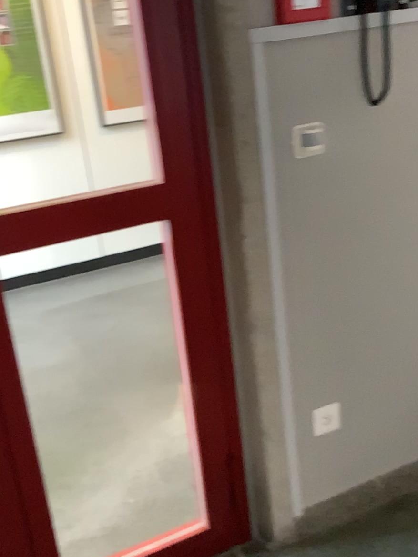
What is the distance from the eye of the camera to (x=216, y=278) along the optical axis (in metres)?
1.96

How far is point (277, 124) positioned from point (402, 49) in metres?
0.42

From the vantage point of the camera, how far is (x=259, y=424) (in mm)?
2075

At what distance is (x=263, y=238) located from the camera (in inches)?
74.8

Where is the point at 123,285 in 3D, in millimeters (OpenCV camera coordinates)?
(-487, 38, 4435)

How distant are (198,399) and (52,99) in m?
2.77

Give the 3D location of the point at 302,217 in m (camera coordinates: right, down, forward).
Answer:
(0.24, -0.16, 1.98)

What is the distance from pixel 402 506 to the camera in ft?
7.56

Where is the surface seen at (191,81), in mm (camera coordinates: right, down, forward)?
(-40, -461, 1795)

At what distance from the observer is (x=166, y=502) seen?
248 centimetres

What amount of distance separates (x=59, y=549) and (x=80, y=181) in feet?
8.44

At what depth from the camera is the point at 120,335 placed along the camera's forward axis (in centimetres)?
378

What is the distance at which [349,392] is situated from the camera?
7.29 feet

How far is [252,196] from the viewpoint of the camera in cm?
186

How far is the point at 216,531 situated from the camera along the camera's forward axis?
86.3 inches
